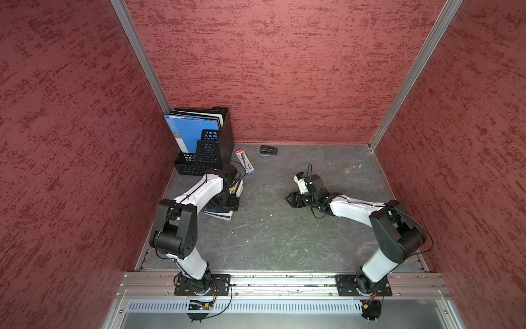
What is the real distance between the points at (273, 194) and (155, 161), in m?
0.610
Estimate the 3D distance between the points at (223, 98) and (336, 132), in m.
0.677
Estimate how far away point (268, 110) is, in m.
1.067
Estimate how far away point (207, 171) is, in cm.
66.9
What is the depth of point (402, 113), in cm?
101.4
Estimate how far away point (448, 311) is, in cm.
70.8
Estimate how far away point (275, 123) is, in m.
1.138
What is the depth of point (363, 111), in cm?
108.4
